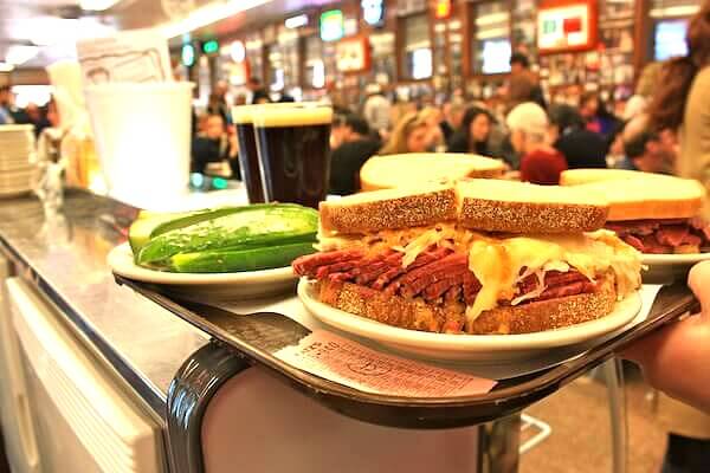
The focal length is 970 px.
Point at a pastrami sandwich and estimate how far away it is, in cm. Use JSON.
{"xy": [470, 258], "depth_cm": 57.7}
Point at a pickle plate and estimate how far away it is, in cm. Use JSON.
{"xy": [204, 280], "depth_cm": 63.7}
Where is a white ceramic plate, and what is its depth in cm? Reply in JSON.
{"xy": [469, 341], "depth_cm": 53.4}
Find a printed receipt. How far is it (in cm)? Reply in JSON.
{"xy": [378, 370], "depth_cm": 54.5}
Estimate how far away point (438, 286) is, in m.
0.581
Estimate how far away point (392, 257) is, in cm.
60.5
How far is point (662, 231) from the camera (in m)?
0.773
